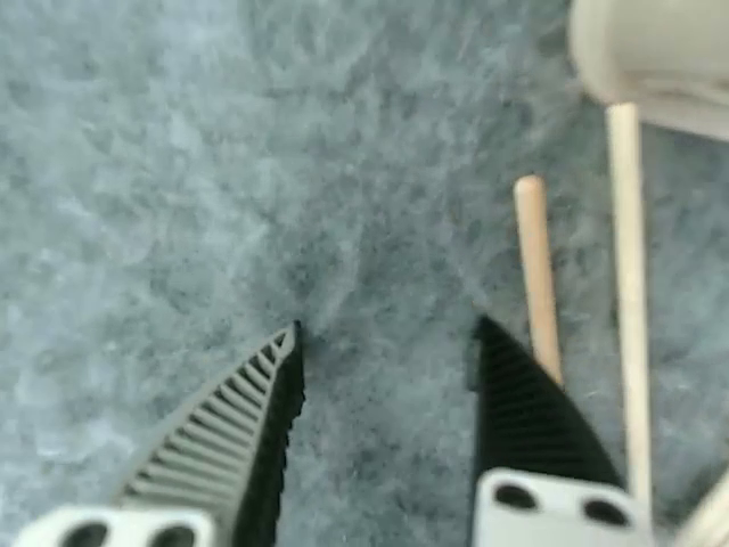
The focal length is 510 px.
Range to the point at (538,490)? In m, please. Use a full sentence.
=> The camera is separated from the point at (538,490) by 0.07 m.
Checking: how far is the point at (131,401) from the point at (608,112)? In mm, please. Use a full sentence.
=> The 3D distance between the point at (131,401) and the point at (608,112) comes to 125 mm.
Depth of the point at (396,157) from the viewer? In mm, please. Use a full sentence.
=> The point at (396,157) lies at roughly 109 mm from the camera.
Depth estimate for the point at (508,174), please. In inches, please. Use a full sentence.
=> From the viewpoint of this photo, the point at (508,174) is 4 in away.
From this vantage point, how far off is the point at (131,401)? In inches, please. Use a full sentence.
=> The point at (131,401) is at a depth of 5 in.
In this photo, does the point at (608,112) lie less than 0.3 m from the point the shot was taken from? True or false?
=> True
